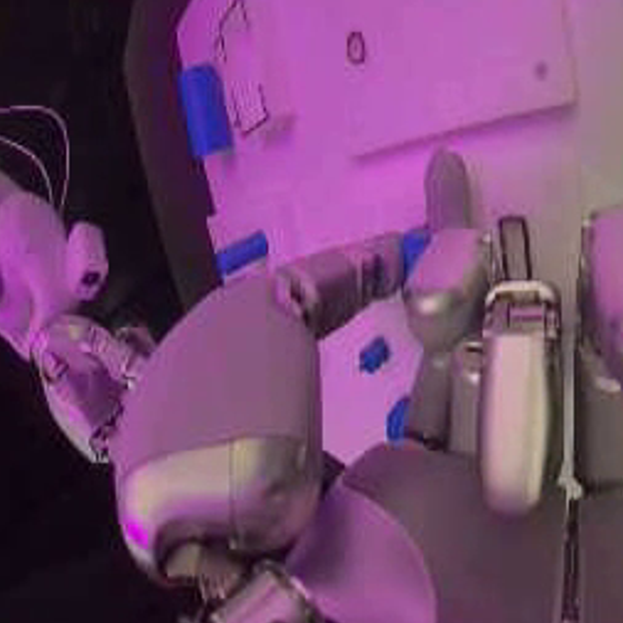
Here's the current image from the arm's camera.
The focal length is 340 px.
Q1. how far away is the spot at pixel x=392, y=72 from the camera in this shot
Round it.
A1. The depth is 12cm.

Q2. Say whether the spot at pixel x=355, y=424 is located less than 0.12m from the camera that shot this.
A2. No.

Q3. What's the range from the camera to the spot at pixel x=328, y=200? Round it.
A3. Somewhere near 19cm.

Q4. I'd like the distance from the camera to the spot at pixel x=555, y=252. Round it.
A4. Its depth is about 10cm.

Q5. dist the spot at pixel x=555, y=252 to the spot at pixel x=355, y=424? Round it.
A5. Straight line: 21cm.

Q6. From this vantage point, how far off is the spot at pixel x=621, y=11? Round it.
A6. The spot at pixel x=621, y=11 sits about 5cm away.

